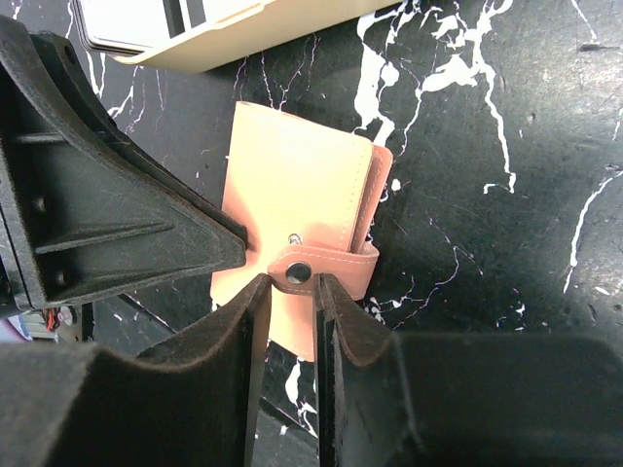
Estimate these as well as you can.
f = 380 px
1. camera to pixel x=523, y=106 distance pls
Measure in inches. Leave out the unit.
5.0
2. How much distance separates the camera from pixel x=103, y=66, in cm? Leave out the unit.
25.3
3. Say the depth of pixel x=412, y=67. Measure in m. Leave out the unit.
0.145
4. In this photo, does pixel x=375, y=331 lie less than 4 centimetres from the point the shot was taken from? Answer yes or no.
no
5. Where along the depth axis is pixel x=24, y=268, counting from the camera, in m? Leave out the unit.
0.135
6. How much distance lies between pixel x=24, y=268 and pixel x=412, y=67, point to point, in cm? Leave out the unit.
16.0
